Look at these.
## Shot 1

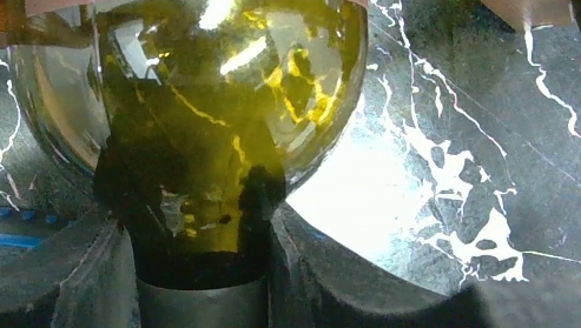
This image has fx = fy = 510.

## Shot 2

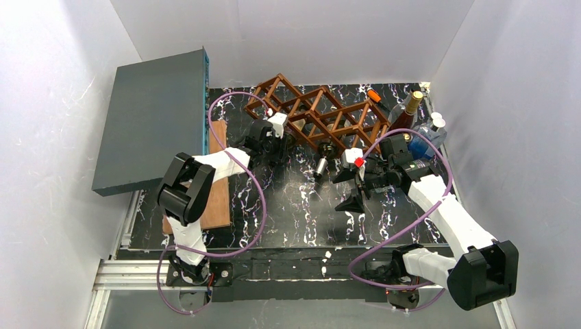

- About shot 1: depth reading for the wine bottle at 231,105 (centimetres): 9.0
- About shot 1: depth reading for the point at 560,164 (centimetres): 24.1
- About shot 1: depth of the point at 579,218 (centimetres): 24.5
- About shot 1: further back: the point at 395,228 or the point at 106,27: point at 395,228
